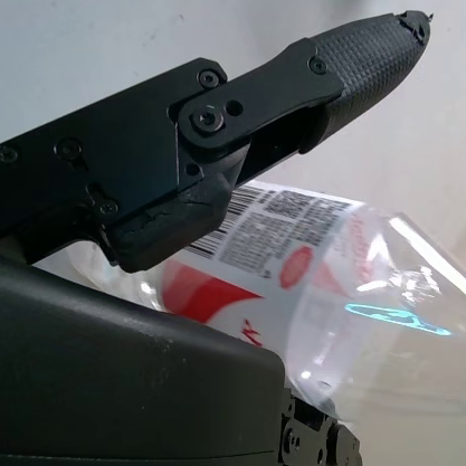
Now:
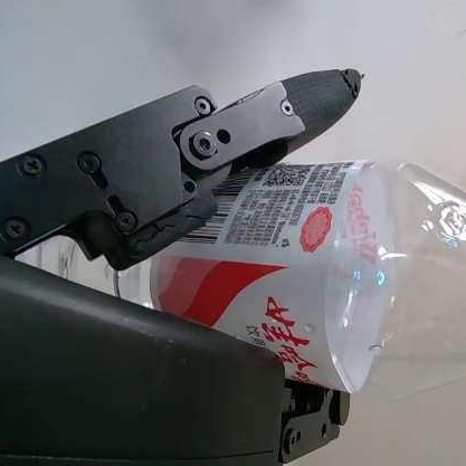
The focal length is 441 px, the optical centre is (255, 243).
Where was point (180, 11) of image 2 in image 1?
[274, 28]
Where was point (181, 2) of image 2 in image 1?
[275, 20]
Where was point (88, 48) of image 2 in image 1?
[202, 52]
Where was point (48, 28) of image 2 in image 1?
[175, 31]
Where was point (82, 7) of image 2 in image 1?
[202, 15]
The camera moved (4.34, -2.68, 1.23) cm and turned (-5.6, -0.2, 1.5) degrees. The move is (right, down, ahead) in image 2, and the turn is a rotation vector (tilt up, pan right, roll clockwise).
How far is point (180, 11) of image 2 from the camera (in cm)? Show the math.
Same point in image 1: (274, 28)
Lens distortion: small
Without the rotation = (274, 28) rotated by (5.6, 0.2, -1.5) degrees = (270, -29)
Parallax in x = 270 - 180 = 90 px
Pixels from centre = 270 - 255 = 15 px
Depth = (focal length · move right - pixels from centre · move ahead) / parallax = (441 · 4.34 - 15 · 1.23) / 90 = (1913.94 - 18.45) / 90 = 1895.49 / 90 = 21.1 cm
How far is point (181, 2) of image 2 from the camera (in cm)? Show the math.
Same point in image 1: (275, 20)
Lens distortion: small
Without the rotation = (275, 20) rotated by (5.6, 0.2, -1.5) degrees = (271, -38)
Parallax in x = 271 - 181 = 90 px
Pixels from centre = 271 - 255 = 16 px
Depth = (focal length · move right - pixels from centre · move ahead) / parallax = (441 · 4.34 - 16 · 1.23) / 90 = (1913.94 - 19.68) / 90 = 1894.26 / 90 = 21.0 cm
